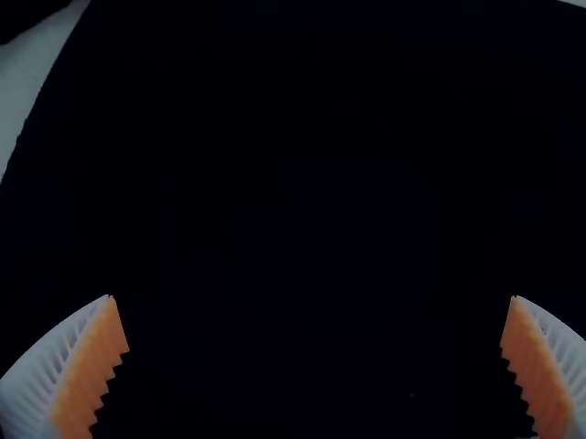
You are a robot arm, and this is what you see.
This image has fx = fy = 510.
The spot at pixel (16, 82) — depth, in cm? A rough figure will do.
Somewhere near 46 cm.
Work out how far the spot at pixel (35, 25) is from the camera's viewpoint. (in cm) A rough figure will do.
Approximately 54 cm.
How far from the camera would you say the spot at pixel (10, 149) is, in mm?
Looks like 401 mm.
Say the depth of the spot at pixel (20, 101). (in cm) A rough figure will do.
Its depth is about 44 cm.
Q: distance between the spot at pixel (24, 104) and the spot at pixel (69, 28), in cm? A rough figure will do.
Straight line: 16 cm.
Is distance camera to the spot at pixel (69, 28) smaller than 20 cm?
No
